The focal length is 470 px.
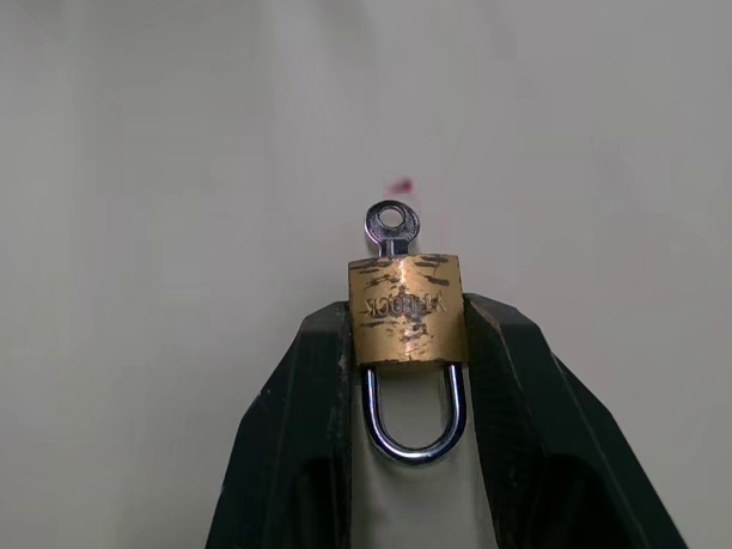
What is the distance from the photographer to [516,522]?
68mm

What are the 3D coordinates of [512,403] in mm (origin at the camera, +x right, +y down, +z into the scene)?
(21, 18, 68)

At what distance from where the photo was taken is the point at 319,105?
12.5 cm

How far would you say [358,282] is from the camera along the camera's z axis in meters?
0.096

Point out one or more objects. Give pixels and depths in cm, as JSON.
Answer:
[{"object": "key", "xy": [392, 227], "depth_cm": 11.1}, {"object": "padlock", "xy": [407, 307], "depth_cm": 9.2}]

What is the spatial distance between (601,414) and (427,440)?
0.040m

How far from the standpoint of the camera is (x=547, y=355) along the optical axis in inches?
2.83

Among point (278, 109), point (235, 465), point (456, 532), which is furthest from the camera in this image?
point (278, 109)

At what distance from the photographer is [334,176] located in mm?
118

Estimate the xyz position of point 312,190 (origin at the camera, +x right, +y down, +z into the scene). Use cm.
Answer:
(-1.3, -2.1, 11.6)

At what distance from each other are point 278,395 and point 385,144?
77 millimetres

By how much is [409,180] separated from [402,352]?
5.0cm

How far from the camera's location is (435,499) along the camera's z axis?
0.303 ft

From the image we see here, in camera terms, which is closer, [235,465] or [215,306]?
[235,465]

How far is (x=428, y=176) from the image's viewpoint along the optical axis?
0.121m

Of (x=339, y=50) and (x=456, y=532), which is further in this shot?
(x=339, y=50)

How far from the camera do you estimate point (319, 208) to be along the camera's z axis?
0.115m
